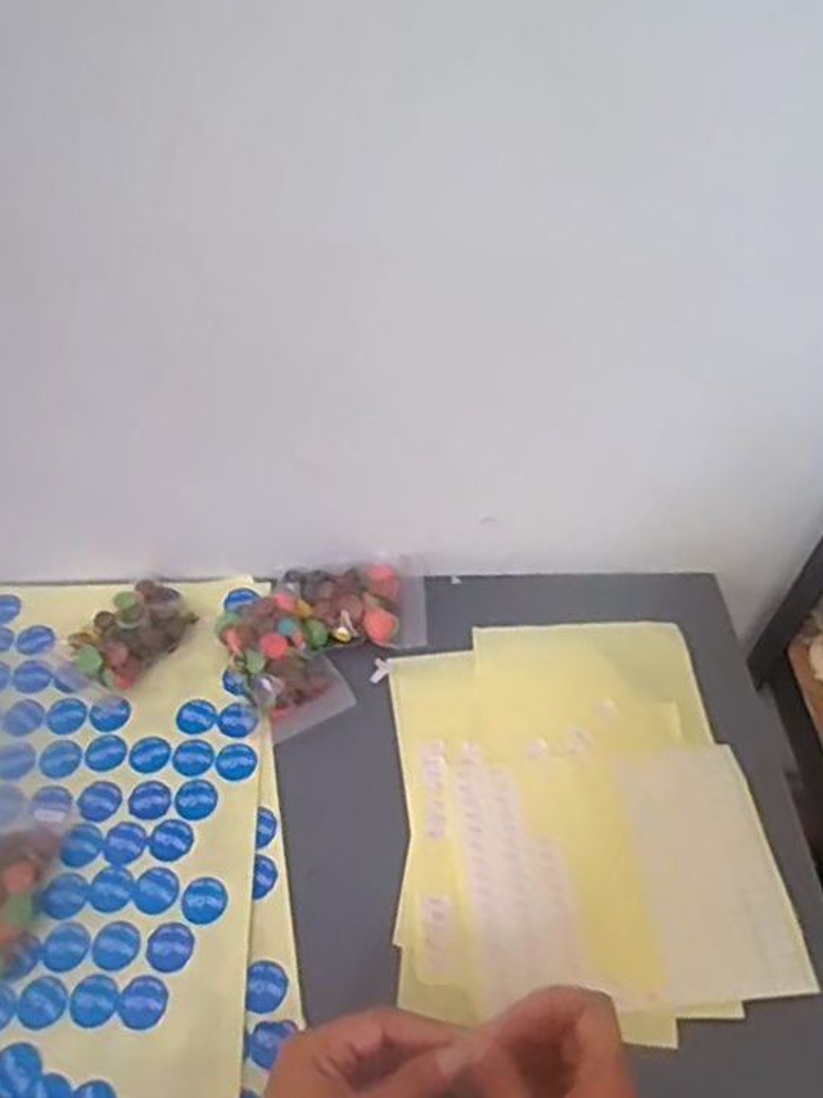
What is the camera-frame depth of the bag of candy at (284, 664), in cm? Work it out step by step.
Edge pixels: (252, 596), (316, 725)
True size parallel to the image plane ≈ 10.8 cm
Size in the image = √((316 − 252)² + (725 − 596)²) = 144 px
Focal length ≈ 900 px
Distance from the camera = focal length × true size ÷ size in the image = 900 × 10.8 ÷ 144 = 67.5 cm
